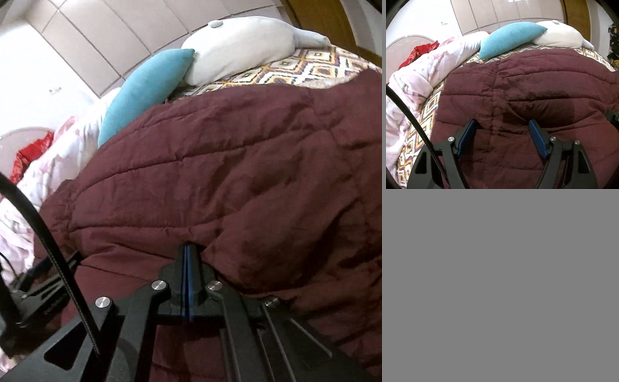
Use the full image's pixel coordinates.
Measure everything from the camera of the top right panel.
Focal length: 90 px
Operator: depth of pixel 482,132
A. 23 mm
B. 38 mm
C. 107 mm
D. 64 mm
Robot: C. 107 mm
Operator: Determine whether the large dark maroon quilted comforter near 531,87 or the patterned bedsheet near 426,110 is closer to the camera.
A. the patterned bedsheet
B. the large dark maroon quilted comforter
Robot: B. the large dark maroon quilted comforter
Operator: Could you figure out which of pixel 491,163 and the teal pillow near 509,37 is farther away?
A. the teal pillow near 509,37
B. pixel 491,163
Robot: A. the teal pillow near 509,37
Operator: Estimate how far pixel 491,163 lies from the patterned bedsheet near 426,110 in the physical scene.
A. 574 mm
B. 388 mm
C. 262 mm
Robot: B. 388 mm
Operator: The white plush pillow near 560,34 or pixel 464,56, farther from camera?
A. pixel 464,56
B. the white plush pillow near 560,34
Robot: A. pixel 464,56
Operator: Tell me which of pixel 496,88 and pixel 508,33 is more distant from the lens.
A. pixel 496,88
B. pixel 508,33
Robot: B. pixel 508,33
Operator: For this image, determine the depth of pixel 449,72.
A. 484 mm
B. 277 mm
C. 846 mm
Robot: A. 484 mm
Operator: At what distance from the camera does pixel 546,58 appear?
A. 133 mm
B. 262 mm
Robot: A. 133 mm
